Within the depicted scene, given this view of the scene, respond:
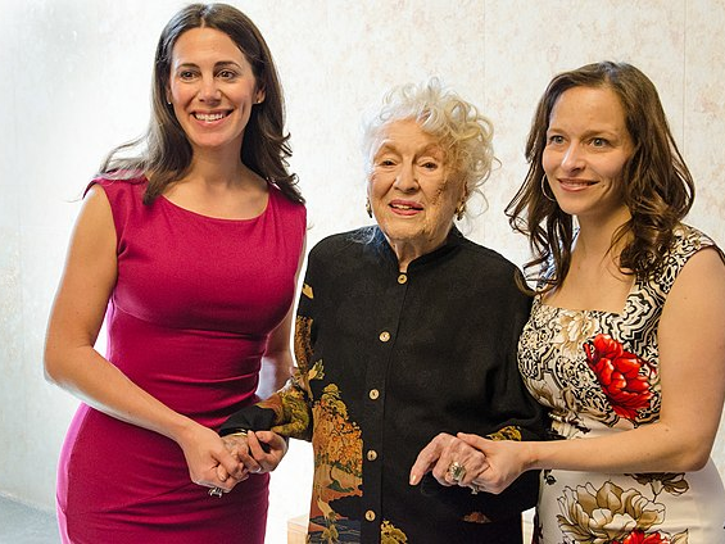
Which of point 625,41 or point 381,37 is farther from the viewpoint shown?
point 381,37

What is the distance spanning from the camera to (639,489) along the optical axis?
1831 millimetres

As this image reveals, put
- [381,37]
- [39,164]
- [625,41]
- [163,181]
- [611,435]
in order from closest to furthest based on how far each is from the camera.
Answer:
1. [611,435]
2. [163,181]
3. [625,41]
4. [381,37]
5. [39,164]

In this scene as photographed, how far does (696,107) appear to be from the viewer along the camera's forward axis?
302 cm

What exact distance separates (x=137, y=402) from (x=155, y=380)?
0.32ft

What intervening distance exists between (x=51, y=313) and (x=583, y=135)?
1.11 meters

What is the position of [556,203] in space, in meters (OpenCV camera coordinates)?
(0.38, -0.13, 2.02)

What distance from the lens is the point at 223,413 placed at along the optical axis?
7.28 feet

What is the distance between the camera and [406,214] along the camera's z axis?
190 cm

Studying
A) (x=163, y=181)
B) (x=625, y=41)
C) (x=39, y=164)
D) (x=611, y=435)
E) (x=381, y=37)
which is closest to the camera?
(x=611, y=435)

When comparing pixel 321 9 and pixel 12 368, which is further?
pixel 12 368

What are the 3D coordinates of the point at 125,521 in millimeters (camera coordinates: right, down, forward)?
(-495, 520, 2174)

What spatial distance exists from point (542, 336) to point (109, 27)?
3.57 m

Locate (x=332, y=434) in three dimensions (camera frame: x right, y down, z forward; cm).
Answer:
(-6, 30, 195)

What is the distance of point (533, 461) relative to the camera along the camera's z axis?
5.76ft

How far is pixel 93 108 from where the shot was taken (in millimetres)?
4992

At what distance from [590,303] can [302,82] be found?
8.04 feet

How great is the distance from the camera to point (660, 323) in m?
1.78

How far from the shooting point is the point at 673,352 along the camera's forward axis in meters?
1.75

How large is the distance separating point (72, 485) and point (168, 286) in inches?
19.0

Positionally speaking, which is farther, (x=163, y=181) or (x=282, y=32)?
(x=282, y=32)

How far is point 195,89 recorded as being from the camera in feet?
7.02

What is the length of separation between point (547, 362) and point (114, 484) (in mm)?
948
